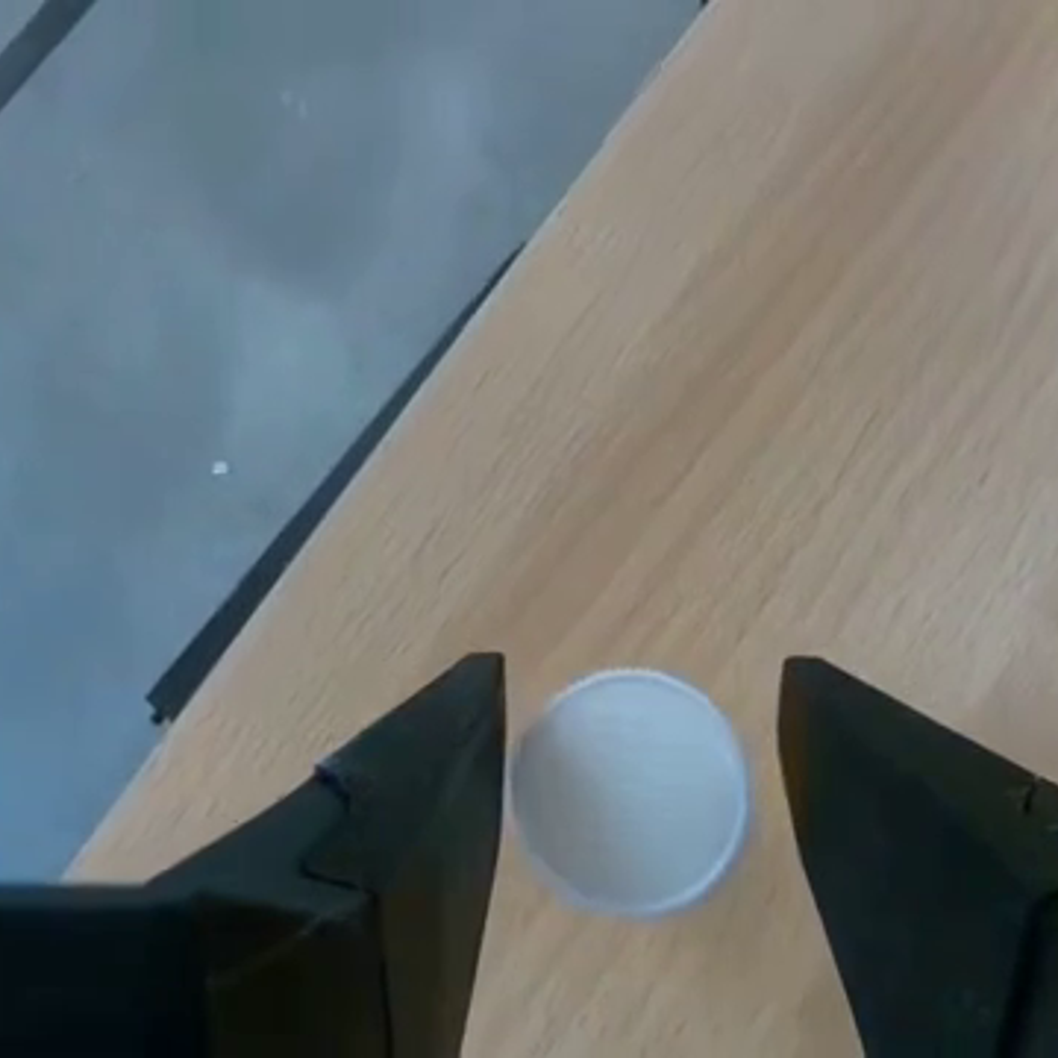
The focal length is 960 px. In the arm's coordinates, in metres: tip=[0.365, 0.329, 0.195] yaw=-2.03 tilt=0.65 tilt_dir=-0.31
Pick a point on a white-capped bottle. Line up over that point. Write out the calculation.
White-capped bottle: at (630, 792)
Going straight down, the gripper lands at: (661, 702)
Offset right in the image ≈ -0.004 m
Offset up in the image ≈ -0.010 m
Image right, in the arm's axes = (cos(yaw), sin(yaw)) = (cos(-2.03), sin(-2.03)) = (-0.443, -0.896)
Image up, in the arm's axes = (-sin(yaw), cos(yaw)) = (0.896, -0.443)
Move = offset right · image right + offset up · image up = -0.004 · (-0.443, -0.896) + (-0.010) · (0.896, -0.443) = (-0.007, 0.008) m
Target = tip + move = (0.365, 0.329) + (-0.007, 0.008) = (0.358, 0.337) m
Distance to move = √((-0.007)² + 0.008²) = 0.011 m
Lined up to begin with (within 0.02 m)? 0.011 < 0.02, so yes
